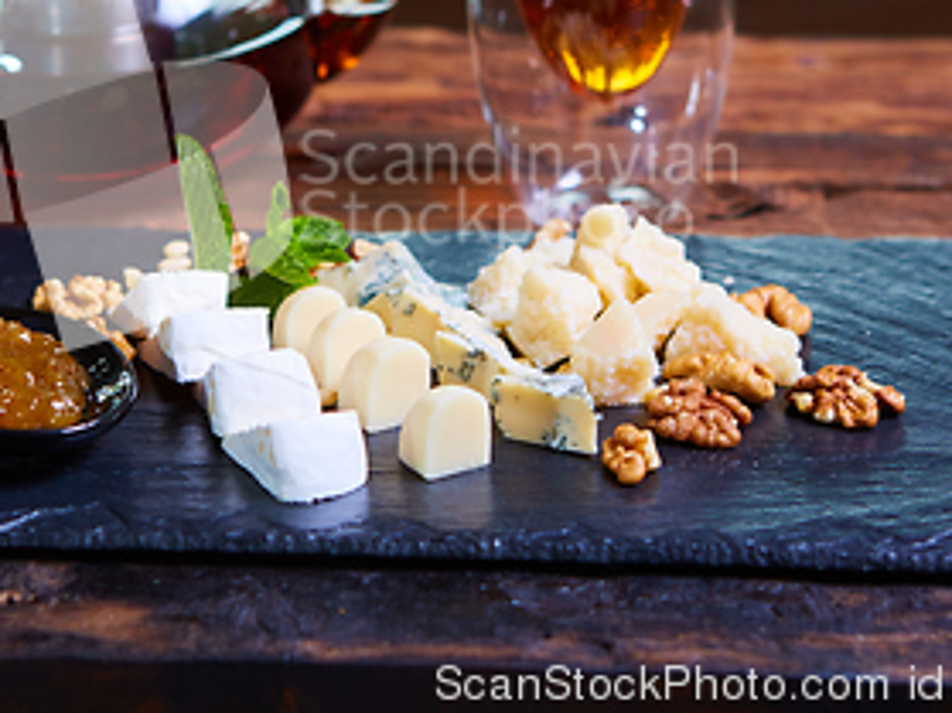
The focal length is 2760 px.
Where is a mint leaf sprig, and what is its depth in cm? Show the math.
Location: (267, 250)
Edges: (179, 168), (315, 278)
Apparent span = sqrt((315 - 179)^2 + (278 - 168)^2) = 175 px
True span ≈ 4.9 cm
Distance from the camera = focal length * true span / apparent span = 2760 * 4.9 / 175 = 77.3 cm
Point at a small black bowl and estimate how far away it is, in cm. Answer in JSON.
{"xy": [11, 441], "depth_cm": 70.0}
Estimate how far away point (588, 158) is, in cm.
88.8
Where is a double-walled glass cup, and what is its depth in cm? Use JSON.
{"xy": [602, 22], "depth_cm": 84.1}
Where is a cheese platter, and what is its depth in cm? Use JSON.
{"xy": [407, 513], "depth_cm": 68.5}
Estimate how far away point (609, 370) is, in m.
0.731
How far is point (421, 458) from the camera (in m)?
0.700
